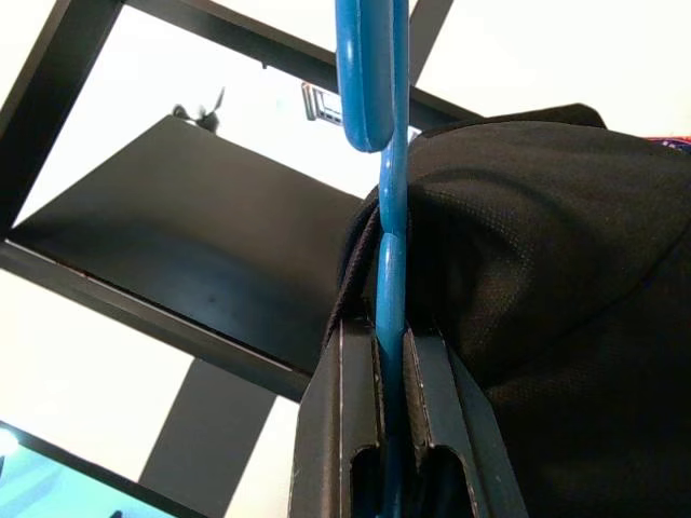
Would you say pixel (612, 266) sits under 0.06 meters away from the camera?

no

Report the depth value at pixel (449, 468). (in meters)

It's about 0.065 meters away.

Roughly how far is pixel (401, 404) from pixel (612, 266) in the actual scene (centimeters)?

roughly 6.1 centimeters

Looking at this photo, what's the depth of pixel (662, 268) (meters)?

It's 0.105 meters away.

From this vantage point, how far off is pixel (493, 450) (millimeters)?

About 66 millimeters from the camera.

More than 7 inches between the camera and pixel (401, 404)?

no

